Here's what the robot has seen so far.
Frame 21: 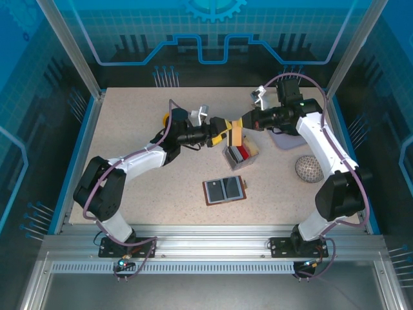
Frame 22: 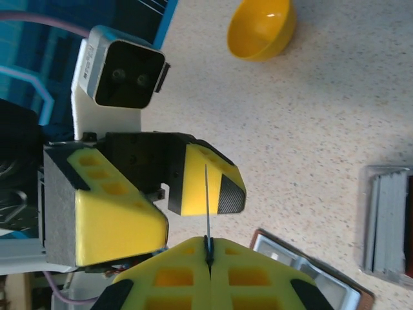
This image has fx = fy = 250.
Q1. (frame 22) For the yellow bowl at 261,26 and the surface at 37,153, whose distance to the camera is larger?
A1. the yellow bowl at 261,26

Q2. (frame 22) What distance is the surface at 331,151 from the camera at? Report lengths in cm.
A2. roughly 31.7 centimetres

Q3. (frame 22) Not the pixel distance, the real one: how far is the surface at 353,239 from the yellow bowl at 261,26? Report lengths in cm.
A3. roughly 33.9 centimetres

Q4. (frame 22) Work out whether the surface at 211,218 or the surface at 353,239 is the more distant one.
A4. the surface at 211,218

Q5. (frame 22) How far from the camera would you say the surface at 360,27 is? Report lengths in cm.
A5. roughly 31.5 centimetres

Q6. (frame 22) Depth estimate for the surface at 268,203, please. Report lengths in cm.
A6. roughly 37.2 centimetres

